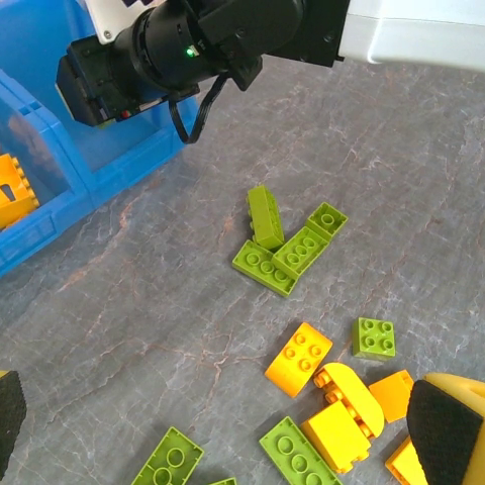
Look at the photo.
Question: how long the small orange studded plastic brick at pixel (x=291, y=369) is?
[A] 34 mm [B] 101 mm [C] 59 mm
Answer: C

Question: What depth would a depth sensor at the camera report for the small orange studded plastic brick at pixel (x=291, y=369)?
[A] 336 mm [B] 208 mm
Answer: A

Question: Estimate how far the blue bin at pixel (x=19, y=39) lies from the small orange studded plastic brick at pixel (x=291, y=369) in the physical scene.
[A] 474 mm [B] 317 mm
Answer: A

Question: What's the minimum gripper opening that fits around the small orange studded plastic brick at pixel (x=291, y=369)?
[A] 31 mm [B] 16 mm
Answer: A

